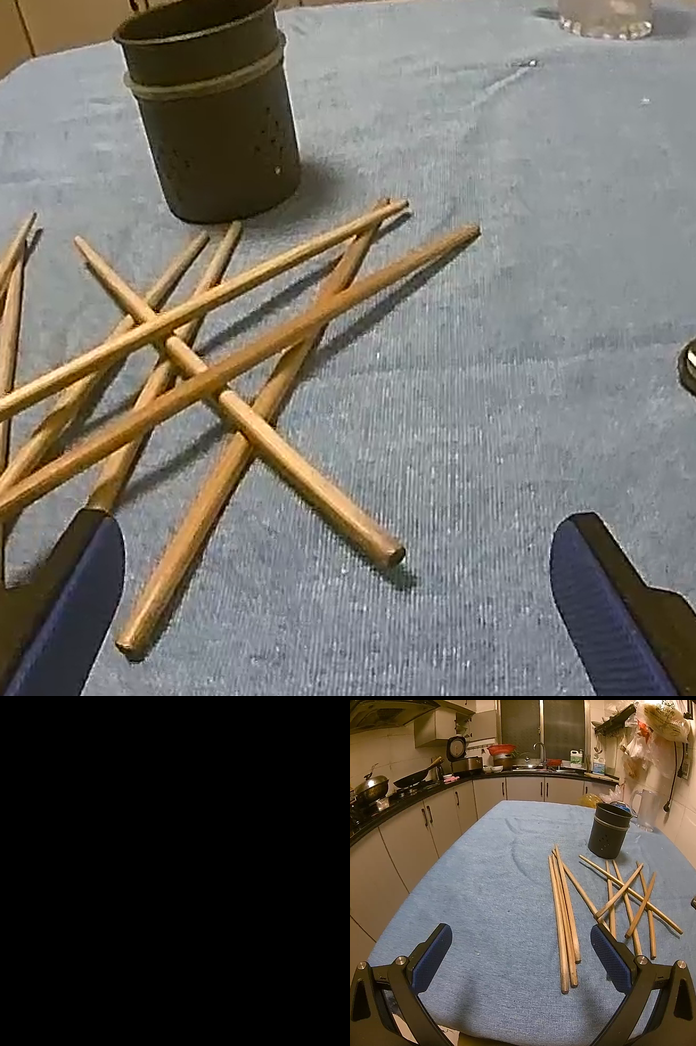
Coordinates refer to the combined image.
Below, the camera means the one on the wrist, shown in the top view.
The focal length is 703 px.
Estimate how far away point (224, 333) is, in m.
0.280
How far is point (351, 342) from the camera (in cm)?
26.4
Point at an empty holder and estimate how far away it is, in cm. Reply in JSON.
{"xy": [213, 106], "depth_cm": 30.4}
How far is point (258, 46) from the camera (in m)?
0.298
